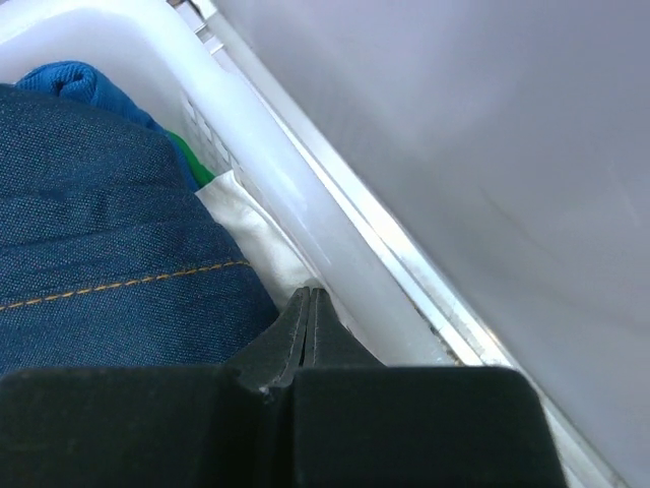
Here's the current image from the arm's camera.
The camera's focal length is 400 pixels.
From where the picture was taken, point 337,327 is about 10.3 centimetres away.
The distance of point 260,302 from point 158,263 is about 3.6 centimetres.
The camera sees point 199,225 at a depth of 13.6 centimetres.
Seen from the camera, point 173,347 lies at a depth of 11.6 centimetres.
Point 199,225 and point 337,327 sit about 6.4 centimetres from each other.
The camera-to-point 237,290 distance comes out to 13.3 centimetres.
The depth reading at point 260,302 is 13.8 centimetres.
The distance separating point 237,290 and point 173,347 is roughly 2.7 centimetres.
